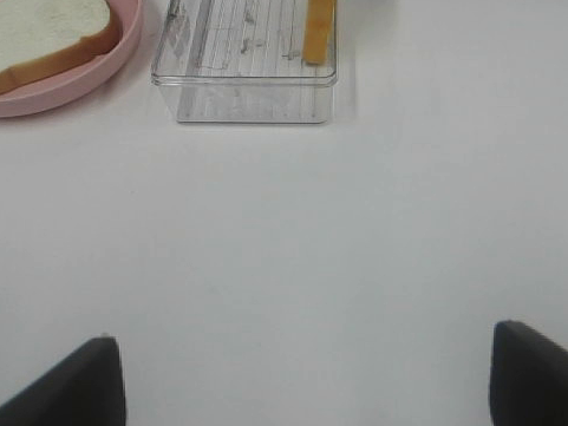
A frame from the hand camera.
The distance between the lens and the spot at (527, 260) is thirty-seven centimetres.
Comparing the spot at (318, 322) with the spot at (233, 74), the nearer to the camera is the spot at (318, 322).
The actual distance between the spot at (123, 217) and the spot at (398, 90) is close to twenty-three centimetres.
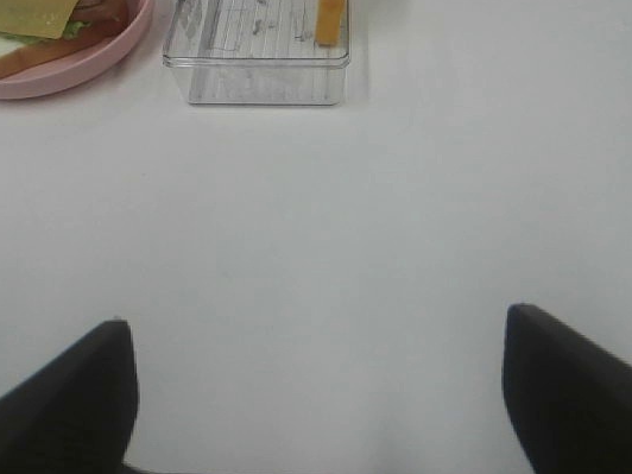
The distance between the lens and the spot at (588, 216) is thirty-eight centimetres.
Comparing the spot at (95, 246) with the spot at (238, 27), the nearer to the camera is the spot at (95, 246).
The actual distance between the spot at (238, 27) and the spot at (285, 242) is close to twenty-two centimetres.
